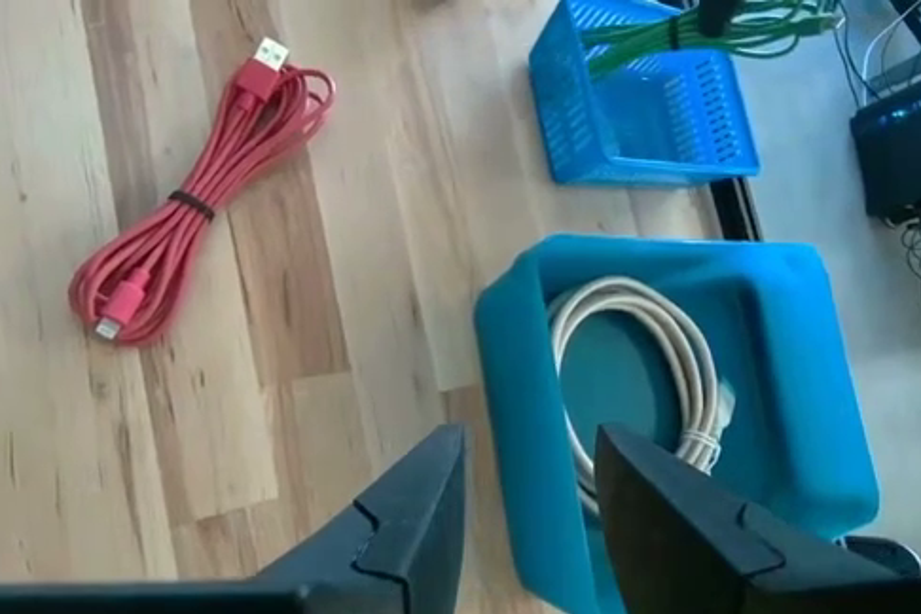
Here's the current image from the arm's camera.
Prompt: Before grasping the small blue basket at pixel 647,126, what lateral and vertical alignment move is needed, in centimetres?
Response: 10.7 cm right, then 4.4 cm up

Prompt: how far forward along the tool axis is the small blue basket at pixel 647,126 relative to the finger tips
(Unit: centimetres)
Response: around 36.9 cm

Prompt: Along the approach vector, what's the offset from the TCP to the blue bin at pixel 753,287, in centimetres?
Response: around 33.1 cm

Prompt: Is the blue bin at pixel 753,287 rightward of where the gripper currently is? (Y/N)
Response: Y

